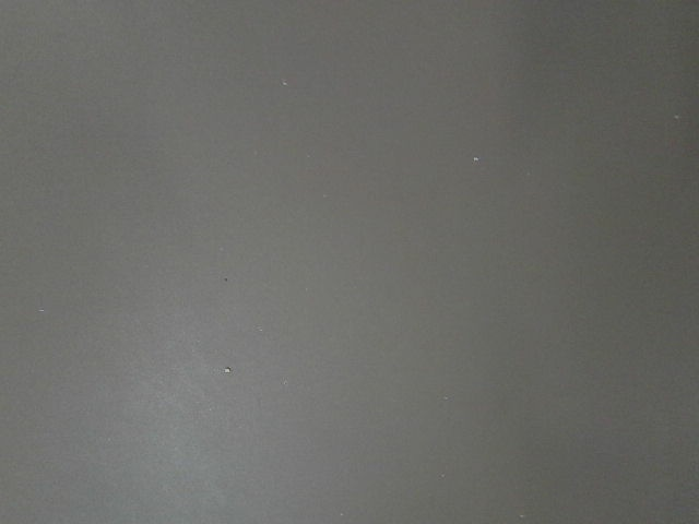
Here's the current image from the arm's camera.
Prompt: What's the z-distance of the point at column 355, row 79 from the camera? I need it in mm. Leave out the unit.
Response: 279

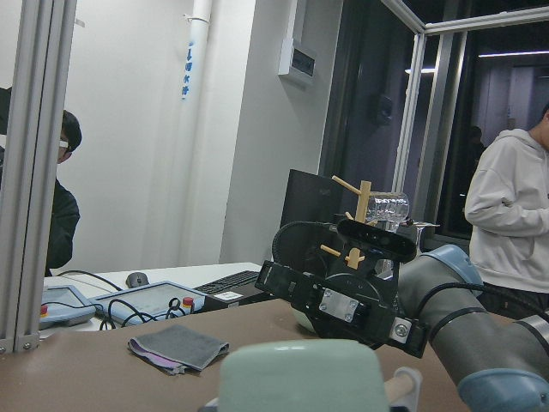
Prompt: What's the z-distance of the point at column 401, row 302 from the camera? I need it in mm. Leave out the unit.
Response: 508

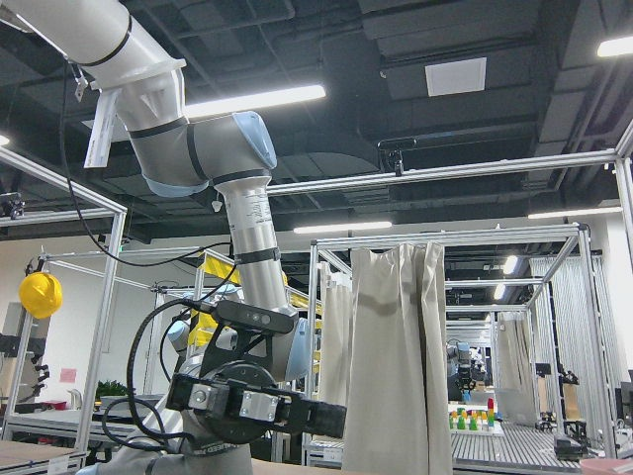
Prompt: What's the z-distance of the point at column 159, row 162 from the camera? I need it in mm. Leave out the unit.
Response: 865

